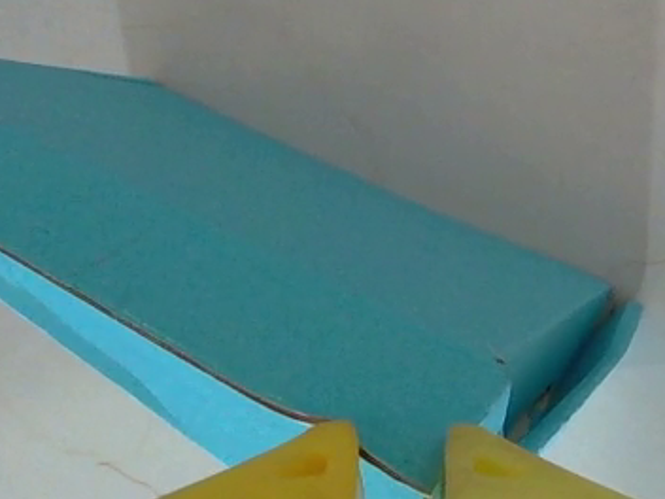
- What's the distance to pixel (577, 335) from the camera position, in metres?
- Roughly 0.188 m.
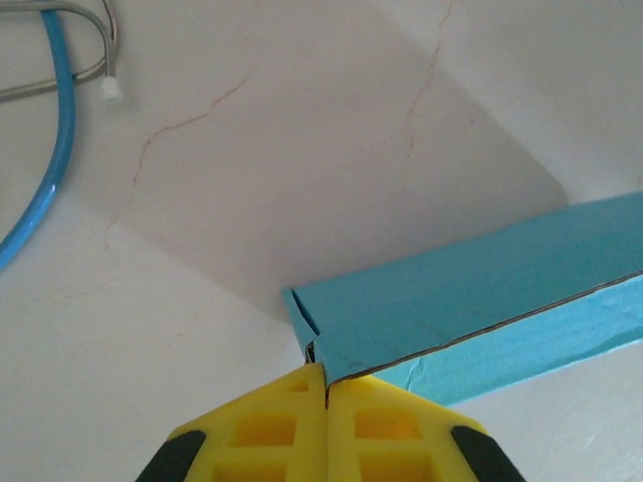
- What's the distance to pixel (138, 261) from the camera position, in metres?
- Roughly 0.224 m.
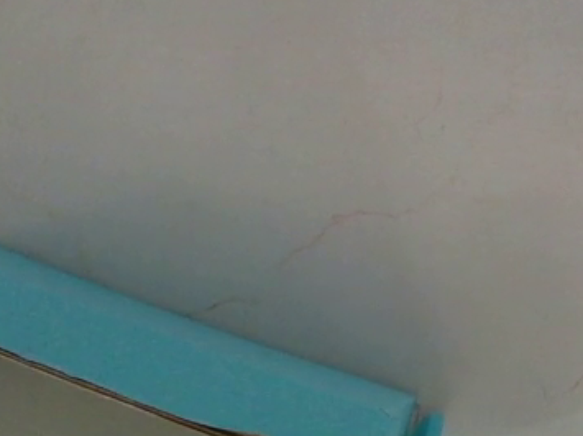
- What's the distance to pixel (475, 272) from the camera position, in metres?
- Roughly 0.221 m.
